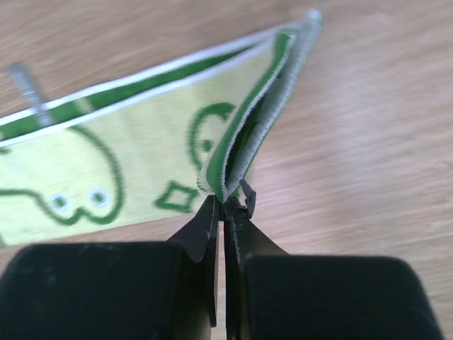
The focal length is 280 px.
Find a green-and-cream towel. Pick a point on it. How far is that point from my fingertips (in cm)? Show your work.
Where the fingertips would meet: at (222, 203), depth ≈ 14.9 cm
Green-and-cream towel: at (126, 150), depth ≈ 25.2 cm
Ahead = object depth - fingertip depth = 25.2 - 14.9 = 10.3 cm
Right of the fingertips ≈ -8.9 cm
Down from the fingertips ≈ -3.5 cm
Straight-line distance = √(ahead² + right² + down²) = √(10.3² + (-8.9)² + (-3.5)²) = 14.1 cm
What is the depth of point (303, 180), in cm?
24.1
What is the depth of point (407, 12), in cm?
18.5
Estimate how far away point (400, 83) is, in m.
0.202
